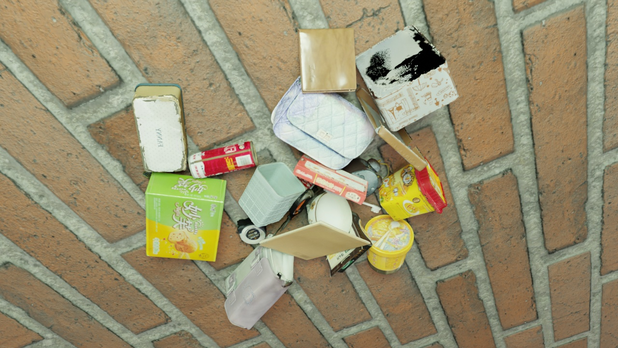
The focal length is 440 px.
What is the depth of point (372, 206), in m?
1.029
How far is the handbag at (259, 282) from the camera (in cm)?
109.3
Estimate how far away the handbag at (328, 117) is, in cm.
87.8
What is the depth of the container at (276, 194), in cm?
95.0
